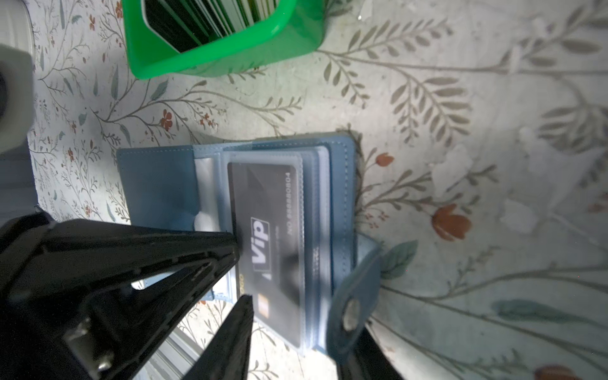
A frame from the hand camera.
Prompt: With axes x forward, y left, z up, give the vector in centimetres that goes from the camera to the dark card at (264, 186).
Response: (10.8, 1.5, 0.0)

